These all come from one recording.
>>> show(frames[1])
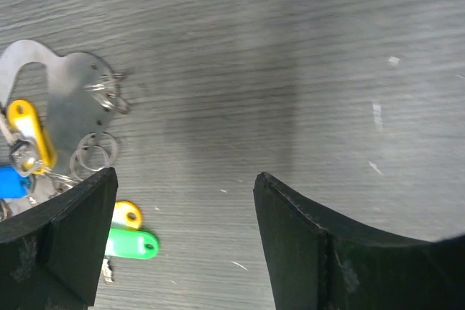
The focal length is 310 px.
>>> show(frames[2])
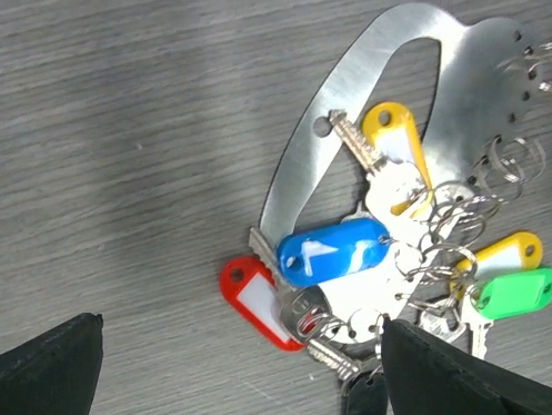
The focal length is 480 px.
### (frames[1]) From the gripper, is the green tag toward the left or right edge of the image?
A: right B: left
B: left

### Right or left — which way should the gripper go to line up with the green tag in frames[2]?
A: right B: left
A: right

